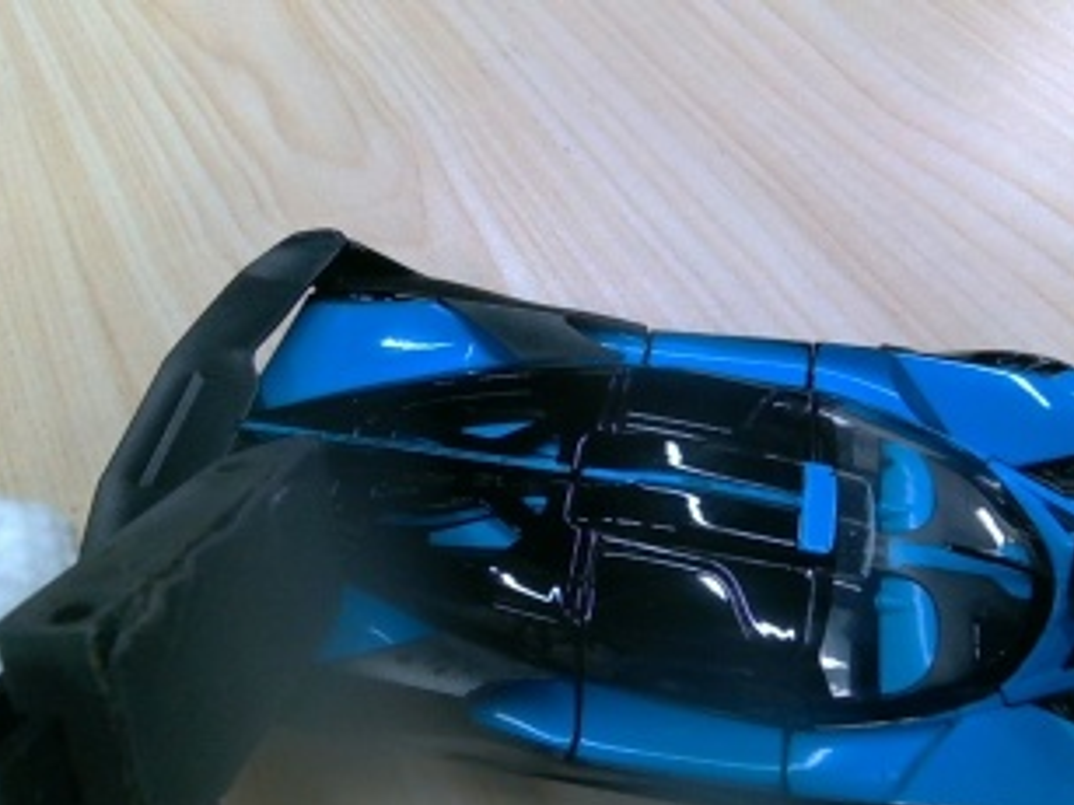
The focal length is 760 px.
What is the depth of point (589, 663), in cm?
8.9
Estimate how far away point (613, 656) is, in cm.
8.8
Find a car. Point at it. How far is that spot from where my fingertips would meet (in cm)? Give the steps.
Where the fingertips would meet: at (692, 463), depth ≈ 11.2 cm
Car: at (718, 537), depth ≈ 8.8 cm
Ahead = object depth − fingertip depth = 8.8 − 11.2 = -2.4 cm
Right of the fingertips ≈ 0.1 cm
Down from the fingertips ≈ 0.7 cm
Distance = √(ahead² + right² + down²) = √((-2.4)² + 0.1² + 0.7²) = 2.5 cm
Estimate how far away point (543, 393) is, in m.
0.10
